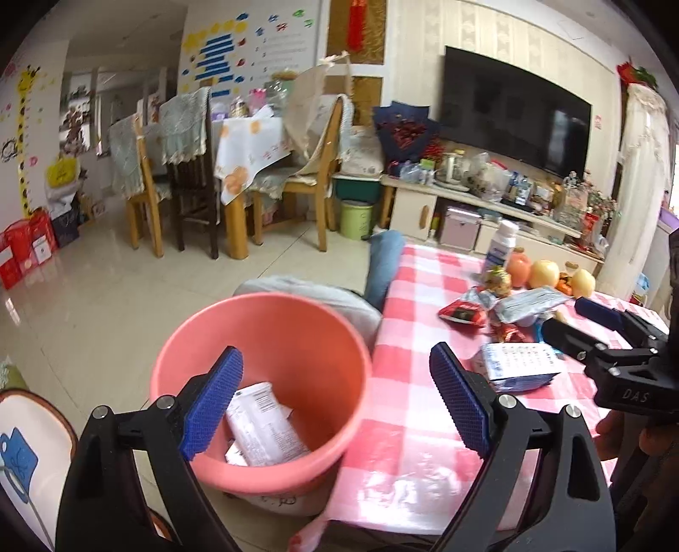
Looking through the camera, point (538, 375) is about 23.5cm away.
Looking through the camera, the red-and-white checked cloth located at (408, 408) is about 24.3cm away.
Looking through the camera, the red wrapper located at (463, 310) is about 36.4cm away.
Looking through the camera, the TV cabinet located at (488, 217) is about 138.8cm away.
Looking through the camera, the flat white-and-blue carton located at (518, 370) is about 24.6cm away.
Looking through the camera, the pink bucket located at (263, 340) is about 32.8cm away.
